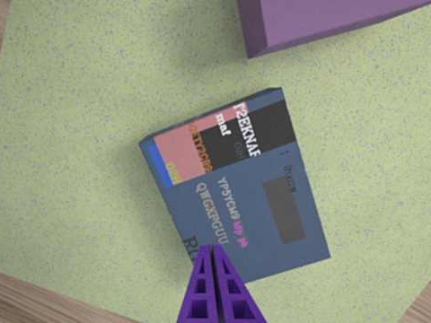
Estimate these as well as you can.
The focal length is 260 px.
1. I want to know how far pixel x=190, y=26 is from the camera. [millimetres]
208 millimetres.
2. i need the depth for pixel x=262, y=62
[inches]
8.6 inches.
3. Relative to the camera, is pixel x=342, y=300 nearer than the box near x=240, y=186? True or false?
False.
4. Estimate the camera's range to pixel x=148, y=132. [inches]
9.0 inches.
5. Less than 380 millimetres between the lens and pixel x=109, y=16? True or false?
True.
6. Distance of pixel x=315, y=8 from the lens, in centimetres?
15.4 centimetres.
